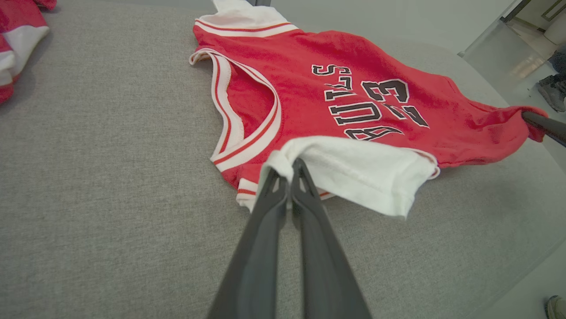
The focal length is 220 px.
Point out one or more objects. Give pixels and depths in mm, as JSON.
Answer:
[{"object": "sleeve", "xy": [363, 170], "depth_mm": 124}, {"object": "garment", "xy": [310, 49], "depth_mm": 327}]

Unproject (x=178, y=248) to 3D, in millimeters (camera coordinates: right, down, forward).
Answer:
(-76, 71, 155)

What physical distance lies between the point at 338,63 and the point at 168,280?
12.96 inches

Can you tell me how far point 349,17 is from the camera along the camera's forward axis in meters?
0.72

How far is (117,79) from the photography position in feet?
0.69

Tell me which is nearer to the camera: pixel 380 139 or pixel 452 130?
pixel 380 139

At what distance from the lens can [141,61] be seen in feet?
0.76

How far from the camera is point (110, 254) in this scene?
5.61 inches

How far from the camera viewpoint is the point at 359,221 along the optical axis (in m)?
0.21

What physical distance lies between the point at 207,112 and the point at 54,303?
0.585ft

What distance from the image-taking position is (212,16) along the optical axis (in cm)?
27.5

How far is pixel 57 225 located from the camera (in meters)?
0.14

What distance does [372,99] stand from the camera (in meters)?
0.29

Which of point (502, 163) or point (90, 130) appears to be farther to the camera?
point (502, 163)

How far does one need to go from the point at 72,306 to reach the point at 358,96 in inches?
12.77

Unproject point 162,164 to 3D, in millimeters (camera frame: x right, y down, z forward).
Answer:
(-101, 11, 180)

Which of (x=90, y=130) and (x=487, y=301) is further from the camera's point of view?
(x=487, y=301)

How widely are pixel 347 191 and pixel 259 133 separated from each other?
108 mm
